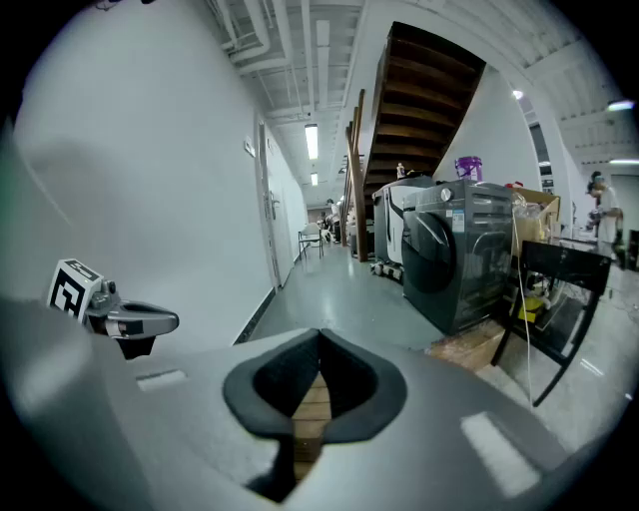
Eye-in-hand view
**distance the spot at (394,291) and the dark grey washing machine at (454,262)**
My estimate is 80.5cm.

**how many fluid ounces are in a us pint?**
there are 16 us fluid ounces in a us pint.

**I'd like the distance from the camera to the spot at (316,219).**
It's 439.9cm away.

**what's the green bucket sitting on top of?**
the bucket is actually purple, not green, and it's sitting on a dark grey washing machine.

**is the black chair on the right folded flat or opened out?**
it's opened out.

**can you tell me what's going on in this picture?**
it's a fisheye view past a gripper into a white-walled indoor space with washing machines, a black chair, a wooden staircase and a few people in the background.

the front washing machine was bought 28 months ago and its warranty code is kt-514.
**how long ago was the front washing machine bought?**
it was bought 28 months ago.

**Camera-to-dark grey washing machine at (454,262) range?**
About 61.0cm.

